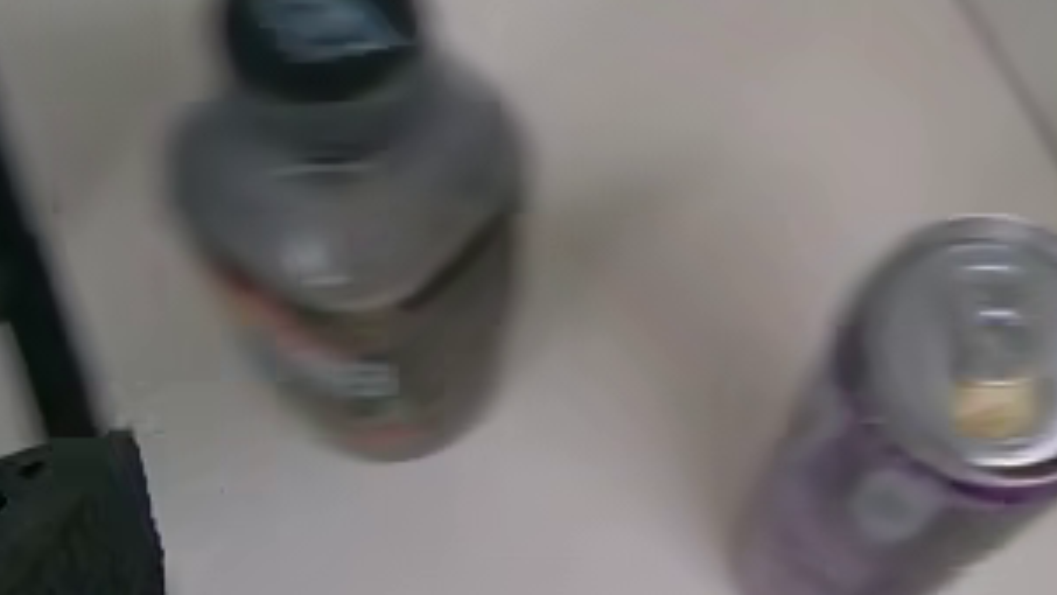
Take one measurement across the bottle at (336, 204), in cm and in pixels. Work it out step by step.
Actual span: about 6.7 cm
Edge pixels: (209, 266), (508, 121)
Apparent span = sqrt((508 - 209)^2 + (266 - 121)^2) = 332 px
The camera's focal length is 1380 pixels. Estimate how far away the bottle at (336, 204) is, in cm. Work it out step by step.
Depth = focal length * actual span / apparent span = 1380 * 6.7 / 332 = 27.8 cm
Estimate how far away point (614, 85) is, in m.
0.435
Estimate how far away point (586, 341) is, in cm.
40.3
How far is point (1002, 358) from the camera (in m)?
0.246
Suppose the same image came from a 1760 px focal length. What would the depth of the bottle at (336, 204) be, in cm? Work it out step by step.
Depth = focal length * actual span / apparent span = 1760 * 6.7 / 332 = 35.5 cm
